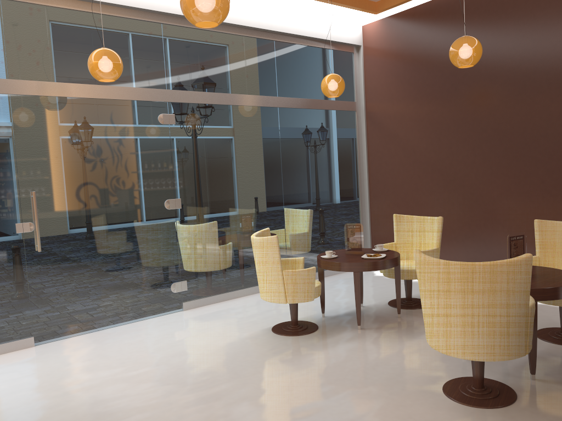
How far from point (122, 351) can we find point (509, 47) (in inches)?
214

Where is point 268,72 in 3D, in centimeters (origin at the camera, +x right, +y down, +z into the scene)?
(-17, -187, 658)

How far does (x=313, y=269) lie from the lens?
4.64 meters

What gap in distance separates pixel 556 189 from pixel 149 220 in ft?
15.1

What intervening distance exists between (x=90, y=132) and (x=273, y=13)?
2.94 meters

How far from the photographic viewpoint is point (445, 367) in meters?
3.83

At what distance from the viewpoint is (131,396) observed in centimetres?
362

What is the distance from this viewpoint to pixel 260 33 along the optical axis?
6.47 meters

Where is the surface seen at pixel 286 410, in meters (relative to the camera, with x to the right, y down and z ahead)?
(0.04, 1.34, 3.27)

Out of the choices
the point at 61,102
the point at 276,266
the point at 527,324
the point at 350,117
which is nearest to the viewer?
the point at 527,324

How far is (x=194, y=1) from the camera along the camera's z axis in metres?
2.77

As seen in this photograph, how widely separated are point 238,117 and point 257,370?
3458 millimetres

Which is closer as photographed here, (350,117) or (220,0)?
(220,0)

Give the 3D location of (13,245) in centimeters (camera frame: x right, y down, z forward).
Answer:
(-261, 34, 475)

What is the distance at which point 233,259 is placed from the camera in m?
6.31

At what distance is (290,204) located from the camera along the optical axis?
6.87 metres

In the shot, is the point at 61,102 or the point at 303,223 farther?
the point at 303,223

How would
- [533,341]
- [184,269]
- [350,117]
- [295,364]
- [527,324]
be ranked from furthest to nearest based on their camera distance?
[350,117] > [184,269] > [295,364] > [533,341] > [527,324]

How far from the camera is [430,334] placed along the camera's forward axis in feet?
10.8

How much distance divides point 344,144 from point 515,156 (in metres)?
2.52

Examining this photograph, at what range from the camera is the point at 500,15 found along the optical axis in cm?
579

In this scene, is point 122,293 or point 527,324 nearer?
point 527,324

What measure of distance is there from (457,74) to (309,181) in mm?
2430
